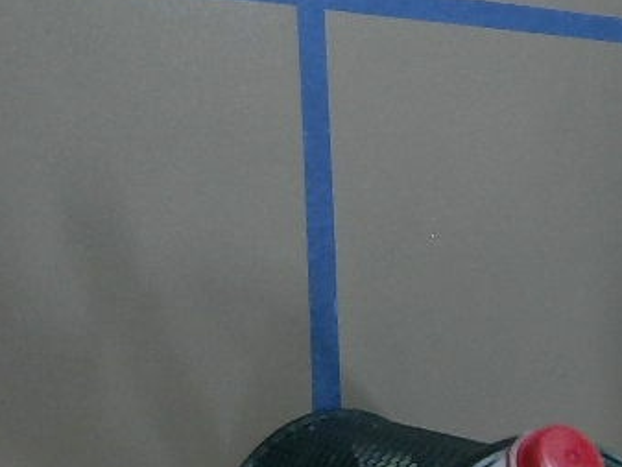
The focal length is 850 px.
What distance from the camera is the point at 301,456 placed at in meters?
0.238

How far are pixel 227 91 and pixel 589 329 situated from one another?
0.161 meters

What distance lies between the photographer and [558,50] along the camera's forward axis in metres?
0.321

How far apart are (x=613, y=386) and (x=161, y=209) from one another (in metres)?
0.183

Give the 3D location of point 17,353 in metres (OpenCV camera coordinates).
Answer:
(-0.079, 0.032, 0.228)

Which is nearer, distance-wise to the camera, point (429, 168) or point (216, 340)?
point (216, 340)

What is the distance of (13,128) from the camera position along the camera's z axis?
232 millimetres

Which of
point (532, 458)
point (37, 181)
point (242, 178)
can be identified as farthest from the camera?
point (242, 178)

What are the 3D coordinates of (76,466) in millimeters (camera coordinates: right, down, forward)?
(-64, 63, 233)

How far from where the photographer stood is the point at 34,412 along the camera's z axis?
22.9 cm

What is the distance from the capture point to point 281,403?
26.0 cm

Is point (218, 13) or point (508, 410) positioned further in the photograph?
point (508, 410)

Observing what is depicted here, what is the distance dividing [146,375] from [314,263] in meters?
0.063

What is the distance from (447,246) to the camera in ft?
0.956

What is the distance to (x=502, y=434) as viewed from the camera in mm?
296

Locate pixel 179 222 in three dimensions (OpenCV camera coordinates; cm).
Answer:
(-3.9, -0.3, 25.1)

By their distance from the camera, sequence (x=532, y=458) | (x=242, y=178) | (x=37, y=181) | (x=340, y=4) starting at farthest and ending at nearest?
(x=340, y=4), (x=242, y=178), (x=37, y=181), (x=532, y=458)

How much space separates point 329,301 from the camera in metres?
0.270

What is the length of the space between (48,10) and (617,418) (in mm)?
243

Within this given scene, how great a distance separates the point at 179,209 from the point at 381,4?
0.101 m

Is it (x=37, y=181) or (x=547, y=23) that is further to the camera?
(x=547, y=23)

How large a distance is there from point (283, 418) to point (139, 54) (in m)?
0.117

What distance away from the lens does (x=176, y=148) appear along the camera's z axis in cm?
25.2
